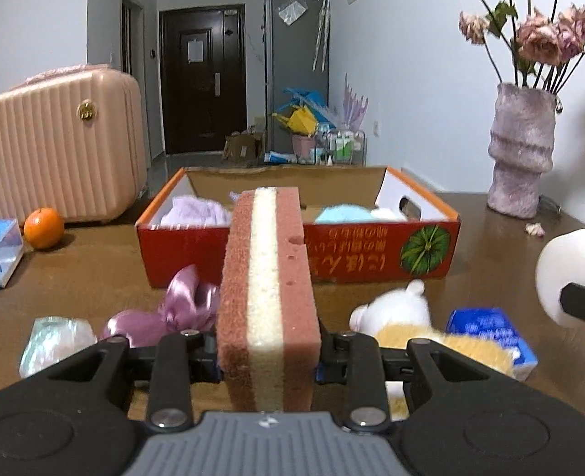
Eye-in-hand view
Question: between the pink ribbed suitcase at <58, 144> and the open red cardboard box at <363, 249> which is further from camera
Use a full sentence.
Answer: Between the pink ribbed suitcase at <58, 144> and the open red cardboard box at <363, 249>, the object deeper in the scene is the pink ribbed suitcase.

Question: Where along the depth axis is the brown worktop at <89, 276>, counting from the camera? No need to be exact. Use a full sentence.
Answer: From where the picture was taken, the brown worktop at <89, 276> is about 13 inches away.

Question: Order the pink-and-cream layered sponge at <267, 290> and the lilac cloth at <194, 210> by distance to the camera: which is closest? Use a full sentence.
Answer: Between the pink-and-cream layered sponge at <267, 290> and the lilac cloth at <194, 210>, the one that comes first in depth is the pink-and-cream layered sponge.

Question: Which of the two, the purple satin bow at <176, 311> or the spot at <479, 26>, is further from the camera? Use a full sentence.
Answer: When the purple satin bow at <176, 311> and the spot at <479, 26> are compared by camera distance, the farther is the spot at <479, 26>.

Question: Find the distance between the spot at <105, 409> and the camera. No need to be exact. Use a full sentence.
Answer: The spot at <105, 409> lies at roughly 2 inches from the camera.

